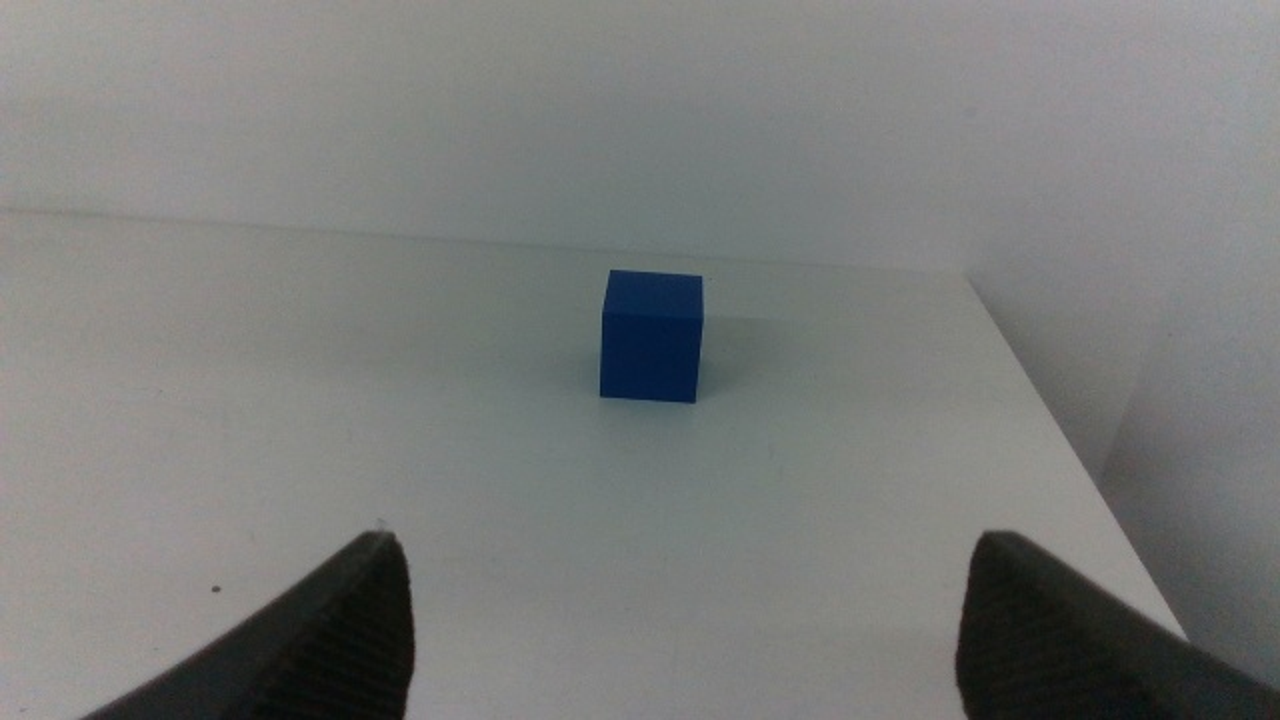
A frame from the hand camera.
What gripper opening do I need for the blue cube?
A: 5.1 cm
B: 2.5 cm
A
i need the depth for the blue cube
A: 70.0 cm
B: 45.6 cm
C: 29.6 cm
B
